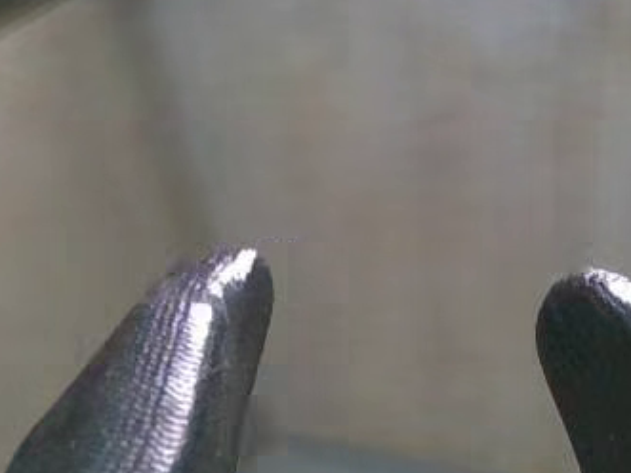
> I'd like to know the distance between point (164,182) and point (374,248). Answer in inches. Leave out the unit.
9.6
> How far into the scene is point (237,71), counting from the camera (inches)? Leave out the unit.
30.9
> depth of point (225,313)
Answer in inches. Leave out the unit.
3.1
